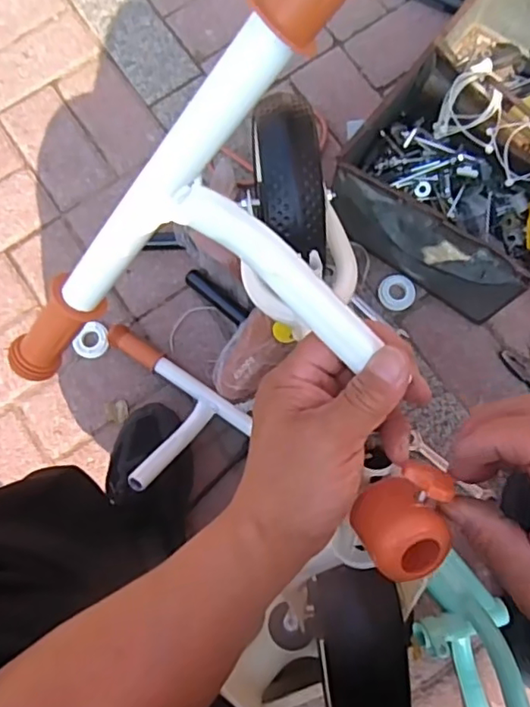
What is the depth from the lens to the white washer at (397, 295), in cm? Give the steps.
Edge pixels: (377, 293), (417, 293)
Actual size across the view ≈ 5.7 cm
Size in pixels = 417 − 377 = 40 px
Focal length ≈ 580 px
Distance from the camera = focal length × actual size ÷ size in pixels = 580 × 5.7 ÷ 40 = 82.7 cm
